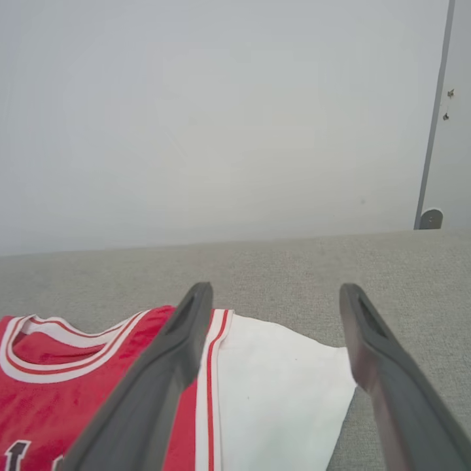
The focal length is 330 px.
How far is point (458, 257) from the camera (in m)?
0.359
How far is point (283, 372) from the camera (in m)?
0.250
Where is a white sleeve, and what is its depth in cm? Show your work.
Location: (285, 380)
Endpoints: (218, 393), (353, 392)
Apparent size = √((353 - 218)² + (393 - 392)²) = 135 px
Actual size ≈ 9.8 cm
Depth = focal length · actual size / apparent size = 330 · 9.8 / 135 = 24.0 cm
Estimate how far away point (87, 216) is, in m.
0.612
